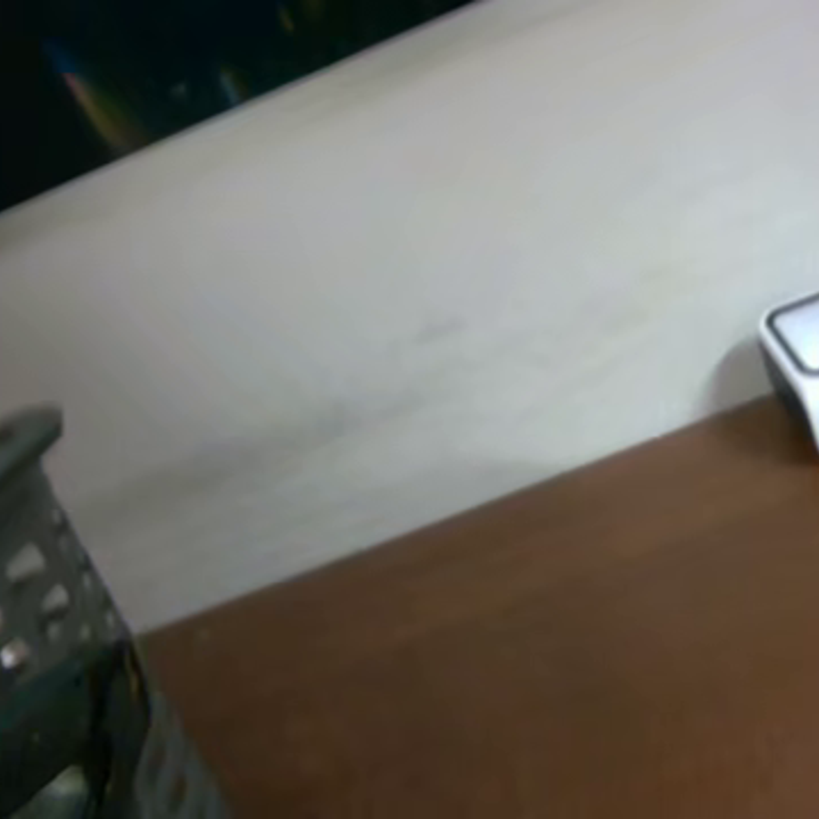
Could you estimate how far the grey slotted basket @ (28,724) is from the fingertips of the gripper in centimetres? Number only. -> 5.3
